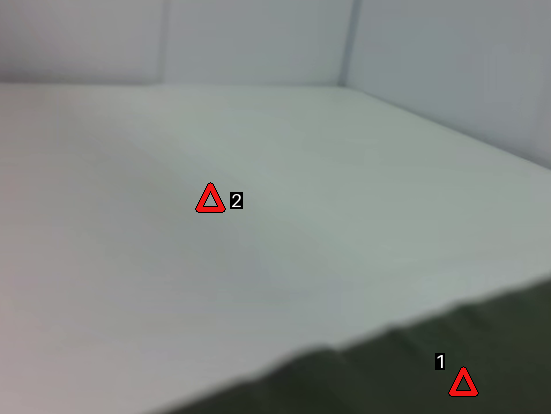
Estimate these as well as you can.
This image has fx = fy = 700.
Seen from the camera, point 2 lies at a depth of 657 millimeters.
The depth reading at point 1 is 438 millimeters.
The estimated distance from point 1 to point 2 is 304 millimeters.
